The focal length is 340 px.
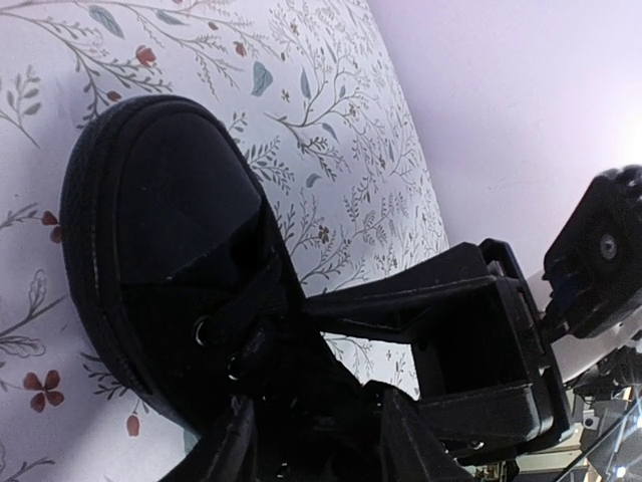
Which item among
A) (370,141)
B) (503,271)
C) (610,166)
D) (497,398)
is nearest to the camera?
(497,398)

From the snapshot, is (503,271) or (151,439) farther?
(503,271)

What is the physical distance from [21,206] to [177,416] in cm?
8.3

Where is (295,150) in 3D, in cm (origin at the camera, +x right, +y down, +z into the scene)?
(-1.5, -5.9, 22.8)

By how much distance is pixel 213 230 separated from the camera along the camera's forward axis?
3.69 inches

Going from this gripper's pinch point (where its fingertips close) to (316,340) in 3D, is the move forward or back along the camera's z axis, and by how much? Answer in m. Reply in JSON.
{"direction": "forward", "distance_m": 0.035}

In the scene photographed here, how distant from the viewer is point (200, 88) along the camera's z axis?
6.23 inches

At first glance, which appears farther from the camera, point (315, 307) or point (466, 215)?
point (466, 215)

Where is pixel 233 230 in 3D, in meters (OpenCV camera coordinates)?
(-0.025, -0.002, 0.101)

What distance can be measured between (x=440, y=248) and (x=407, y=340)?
45.0 centimetres

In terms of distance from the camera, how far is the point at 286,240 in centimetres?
20.1

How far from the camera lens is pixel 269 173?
0.198 m

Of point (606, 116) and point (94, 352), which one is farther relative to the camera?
point (606, 116)

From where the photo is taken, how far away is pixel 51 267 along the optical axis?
87 millimetres

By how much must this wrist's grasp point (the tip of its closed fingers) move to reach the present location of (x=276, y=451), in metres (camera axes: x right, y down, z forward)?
(-0.015, 0.022, 0.007)

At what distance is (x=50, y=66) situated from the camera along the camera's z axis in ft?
0.295

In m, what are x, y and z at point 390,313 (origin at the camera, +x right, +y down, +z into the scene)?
(0.034, 0.036, 0.153)

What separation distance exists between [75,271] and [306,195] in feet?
0.565

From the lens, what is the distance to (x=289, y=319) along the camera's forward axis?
0.117 meters

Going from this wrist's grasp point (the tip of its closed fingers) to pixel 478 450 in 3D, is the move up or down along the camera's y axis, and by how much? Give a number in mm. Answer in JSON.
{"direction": "down", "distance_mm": 31}

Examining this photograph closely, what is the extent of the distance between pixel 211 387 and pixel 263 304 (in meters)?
0.031

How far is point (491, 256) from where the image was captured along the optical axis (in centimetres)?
15.2

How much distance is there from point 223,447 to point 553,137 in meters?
0.697

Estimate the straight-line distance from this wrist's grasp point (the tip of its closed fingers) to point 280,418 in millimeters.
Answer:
18

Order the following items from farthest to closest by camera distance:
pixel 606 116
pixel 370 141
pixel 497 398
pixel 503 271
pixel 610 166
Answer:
pixel 610 166
pixel 606 116
pixel 370 141
pixel 503 271
pixel 497 398

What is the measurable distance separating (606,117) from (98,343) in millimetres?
761

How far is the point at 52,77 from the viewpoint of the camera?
0.091 m
